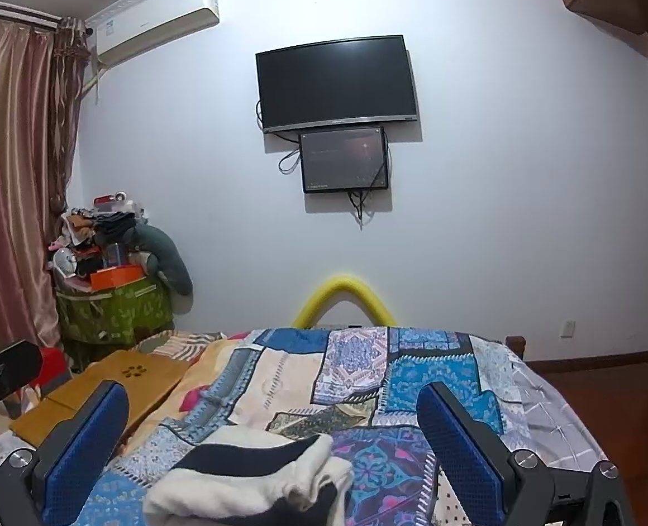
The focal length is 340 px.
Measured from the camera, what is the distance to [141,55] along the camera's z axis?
1663mm

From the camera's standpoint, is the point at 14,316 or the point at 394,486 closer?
the point at 394,486

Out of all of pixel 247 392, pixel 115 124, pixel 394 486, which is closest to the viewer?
pixel 394 486

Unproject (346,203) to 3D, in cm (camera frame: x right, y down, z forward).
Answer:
(11.2, -28.6, 164.4)

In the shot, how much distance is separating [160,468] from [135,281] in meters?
1.335

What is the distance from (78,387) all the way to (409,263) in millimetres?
1471

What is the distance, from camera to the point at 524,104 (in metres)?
1.389

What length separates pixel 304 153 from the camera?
155.1 cm

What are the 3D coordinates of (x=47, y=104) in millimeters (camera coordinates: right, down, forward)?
(-1682, -1083, 1491)

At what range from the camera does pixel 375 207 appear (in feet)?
5.332

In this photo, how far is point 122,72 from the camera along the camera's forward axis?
1.705 metres

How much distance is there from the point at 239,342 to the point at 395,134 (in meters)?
1.183

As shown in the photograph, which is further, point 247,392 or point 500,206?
point 500,206

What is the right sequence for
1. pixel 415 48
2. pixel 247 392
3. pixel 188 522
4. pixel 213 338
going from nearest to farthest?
pixel 188 522
pixel 247 392
pixel 213 338
pixel 415 48

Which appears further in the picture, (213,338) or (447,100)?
(447,100)

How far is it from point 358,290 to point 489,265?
26.72 inches

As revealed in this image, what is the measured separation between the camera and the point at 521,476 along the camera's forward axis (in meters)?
0.064

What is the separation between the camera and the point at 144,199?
1823 millimetres

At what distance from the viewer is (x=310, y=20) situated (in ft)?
4.839

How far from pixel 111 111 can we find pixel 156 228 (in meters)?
0.932

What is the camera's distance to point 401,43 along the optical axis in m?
1.375

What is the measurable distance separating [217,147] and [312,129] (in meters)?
0.531

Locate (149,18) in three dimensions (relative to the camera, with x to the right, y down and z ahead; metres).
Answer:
(-0.944, -1.494, 1.469)
